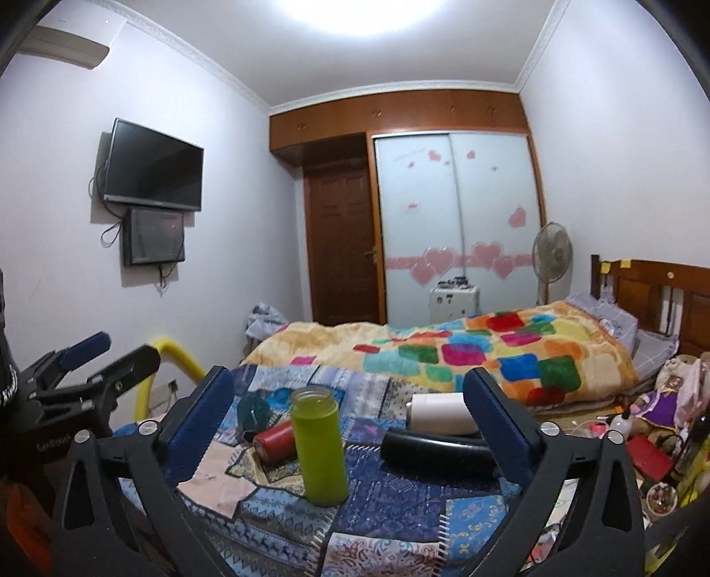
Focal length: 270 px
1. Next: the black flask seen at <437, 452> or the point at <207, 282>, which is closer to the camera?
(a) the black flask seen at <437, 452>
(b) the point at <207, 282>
(a)
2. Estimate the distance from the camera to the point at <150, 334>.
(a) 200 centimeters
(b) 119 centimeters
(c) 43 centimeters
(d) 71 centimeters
(b)
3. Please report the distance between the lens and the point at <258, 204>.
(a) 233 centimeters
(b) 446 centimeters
(a)
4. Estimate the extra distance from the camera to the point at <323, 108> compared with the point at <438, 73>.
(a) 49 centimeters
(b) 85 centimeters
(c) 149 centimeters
(a)
